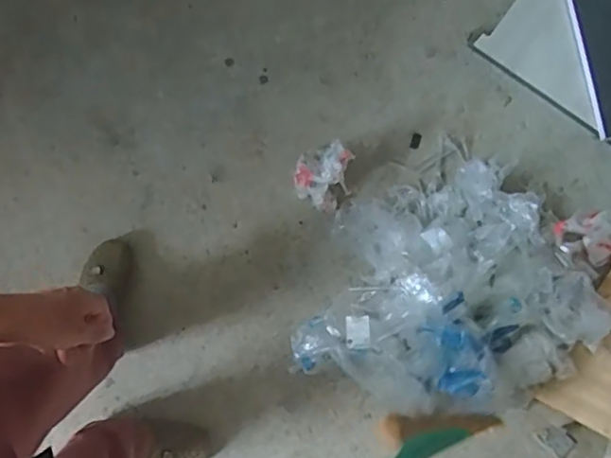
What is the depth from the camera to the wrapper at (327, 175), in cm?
119.9
